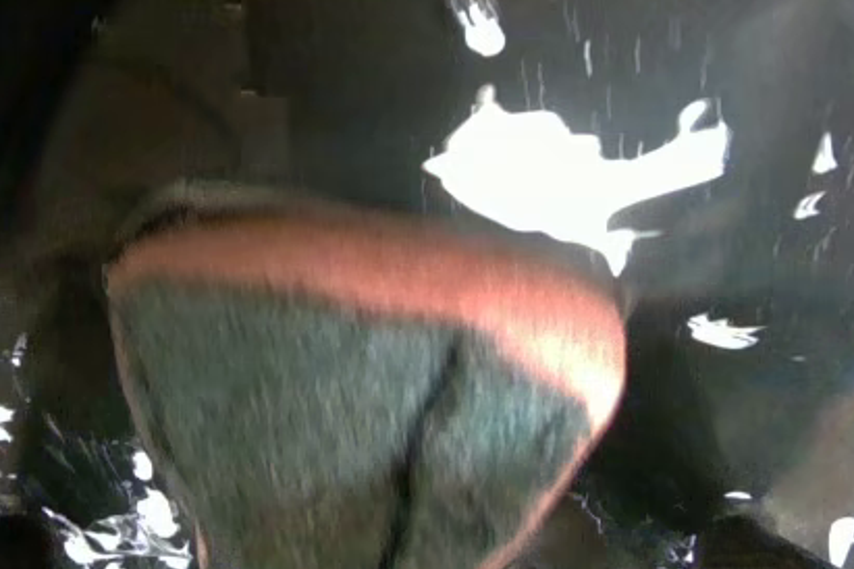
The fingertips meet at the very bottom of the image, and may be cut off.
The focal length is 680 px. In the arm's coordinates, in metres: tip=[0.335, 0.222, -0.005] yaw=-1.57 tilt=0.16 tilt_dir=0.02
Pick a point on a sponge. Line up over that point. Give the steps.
Sponge: pixel (364, 451)
Going straight down, the gripper lands at: (370, 545)
Offset right in the picture: about -0.001 m
Offset up in the picture: about 0.021 m
Picture right, in the arm's axes = (cos(yaw), sin(yaw)) = (cos(-1.57), sin(-1.57)) = (0.001, -1.000)
Picture up, in the arm's axes = (-sin(yaw), cos(yaw)) = (1.000, 0.001)
Move = offset right * picture right + offset up * picture up = -0.001 * (0.001, -1.000) + 0.021 * (1.000, 0.001) = (0.021, 0.001) m
Target = tip + move = (0.335, 0.222) + (0.021, 0.001) = (0.356, 0.223) m
Length of the move = sqrt(0.021^2 + 0.001^2) = 0.021 m
Already lined up (within 0.02 m)? 0.021 >= 0.02, so no
